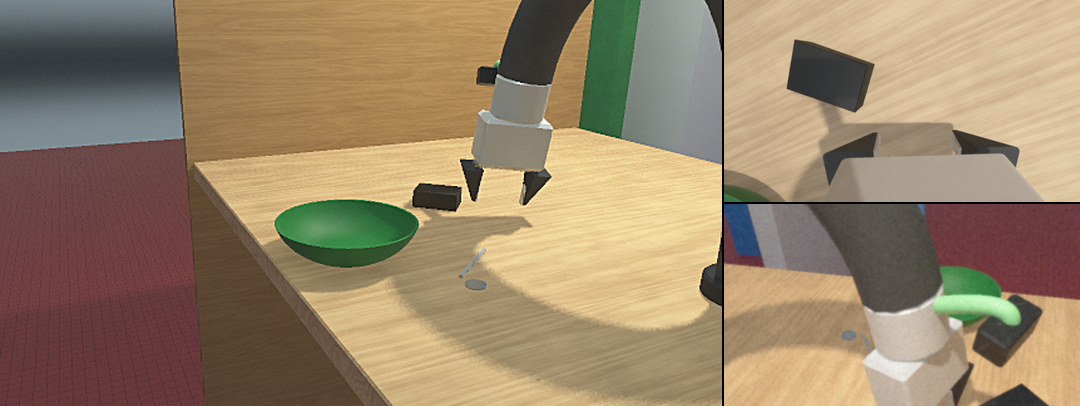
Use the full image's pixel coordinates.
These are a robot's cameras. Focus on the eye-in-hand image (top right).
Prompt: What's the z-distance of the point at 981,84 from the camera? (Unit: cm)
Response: ~16.1 cm

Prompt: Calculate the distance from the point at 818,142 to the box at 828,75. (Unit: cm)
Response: ~8.5 cm

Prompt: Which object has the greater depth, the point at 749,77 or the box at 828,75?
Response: the point at 749,77

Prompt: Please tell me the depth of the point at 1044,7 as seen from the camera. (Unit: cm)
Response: ~14.2 cm

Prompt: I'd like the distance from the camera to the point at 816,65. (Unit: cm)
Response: ~14.4 cm

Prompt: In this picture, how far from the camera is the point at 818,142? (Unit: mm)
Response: ~189 mm

